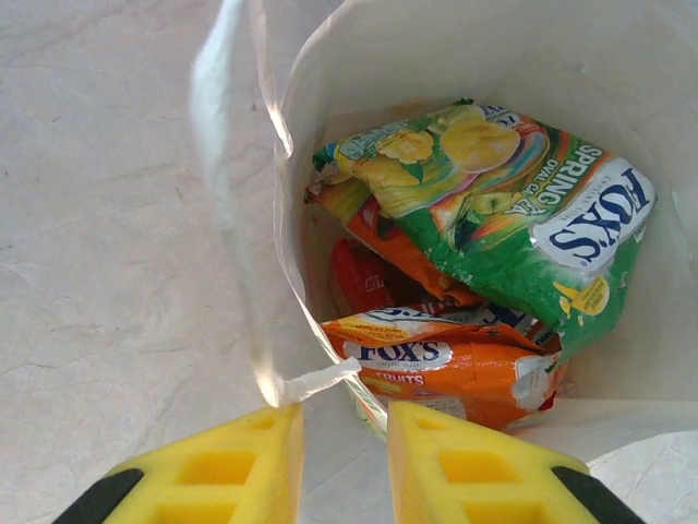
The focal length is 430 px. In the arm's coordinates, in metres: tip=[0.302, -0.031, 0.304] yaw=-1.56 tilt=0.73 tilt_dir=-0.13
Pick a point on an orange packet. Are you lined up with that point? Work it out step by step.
Orange packet: at (481, 373)
Going straight down, the gripper lands at: (304, 394)
Gap right in the picture ~ 0.062 m
Gap up in the picture ~ 0.011 m
Picture right, in the arm's axes = (cos(yaw), sin(yaw)) = (cos(-1.56), sin(-1.56)) = (0.011, -1.000)
Picture up, in the arm's axes = (-sin(yaw), cos(yaw)) = (1.000, 0.011)
Move = gap right * picture right + gap up * picture up = 0.062 * (0.011, -1.000) + 0.011 * (1.000, 0.011) = (0.012, -0.062) m
Target = tip + move = (0.302, -0.031) + (0.012, -0.062) = (0.314, -0.093) m
Length of the move = sqrt(0.012**2 + (-0.062)**2) = 0.063 m
Lined up (within 0.02 m)? 0.063 >= 0.02, so no
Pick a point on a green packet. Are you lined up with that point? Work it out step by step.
Green packet: at (521, 210)
Going straight down, the gripper lands at: (304, 394)
Gap right in the picture ~ 0.086 m
Gap up in the picture ~ 0.080 m
Picture right, in the arm's axes = (cos(yaw), sin(yaw)) = (cos(-1.56), sin(-1.56)) = (0.011, -1.000)
Picture up, in the arm's axes = (-sin(yaw), cos(yaw)) = (1.000, 0.011)
Move = gap right * picture right + gap up * picture up = 0.086 * (0.011, -1.000) + 0.080 * (1.000, 0.011) = (0.081, -0.085) m
Target = tip + move = (0.302, -0.031) + (0.081, -0.085) = (0.383, -0.116) m
Length of the move = sqrt(0.081**2 + (-0.085)**2) = 0.117 m
Lined up (within 0.02 m)? 0.117 >= 0.02, so no
